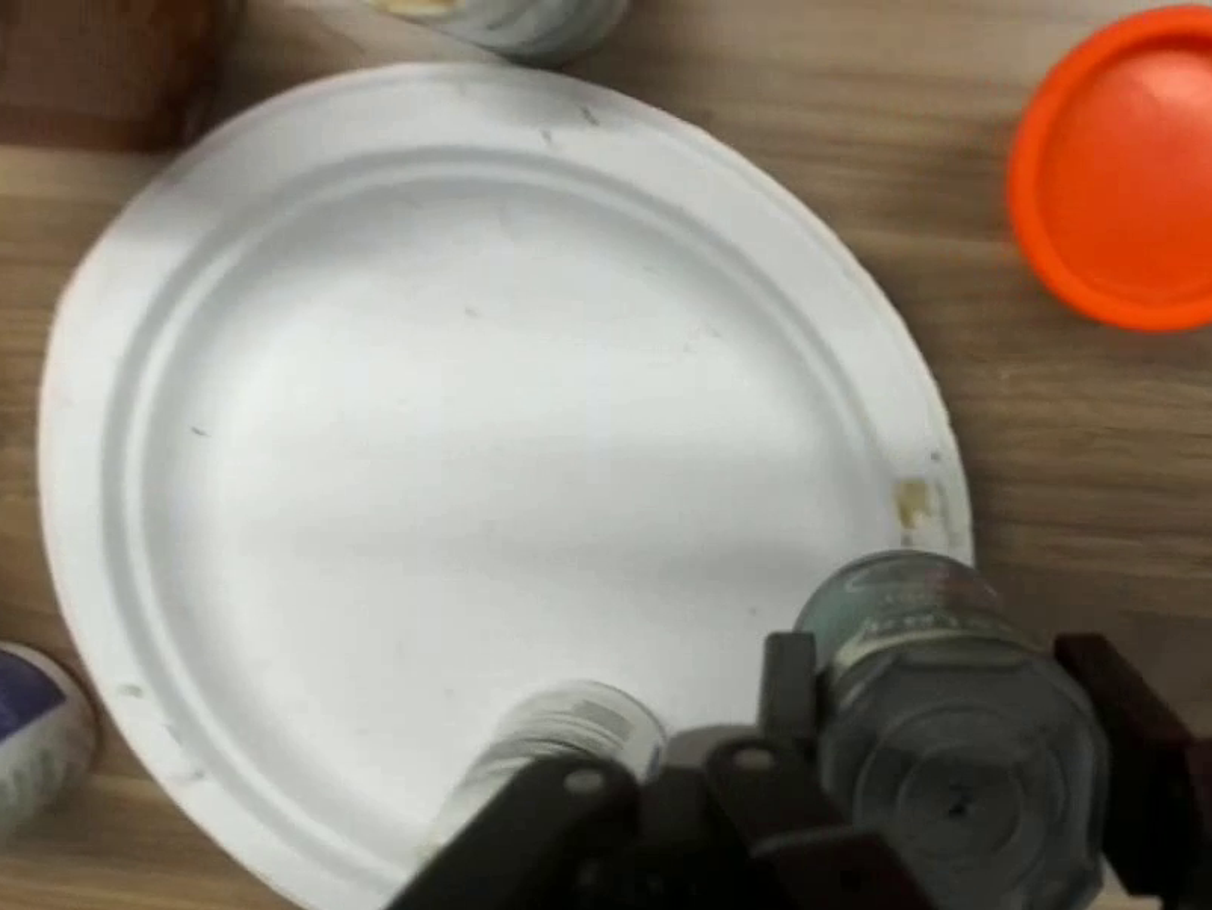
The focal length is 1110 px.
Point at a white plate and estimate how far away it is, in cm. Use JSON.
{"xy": [493, 413], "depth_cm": 26.2}
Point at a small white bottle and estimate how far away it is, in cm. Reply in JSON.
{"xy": [546, 43], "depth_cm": 21.1}
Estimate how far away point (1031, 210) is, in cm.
18.5
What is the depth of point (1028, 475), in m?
0.254
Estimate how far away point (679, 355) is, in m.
0.252
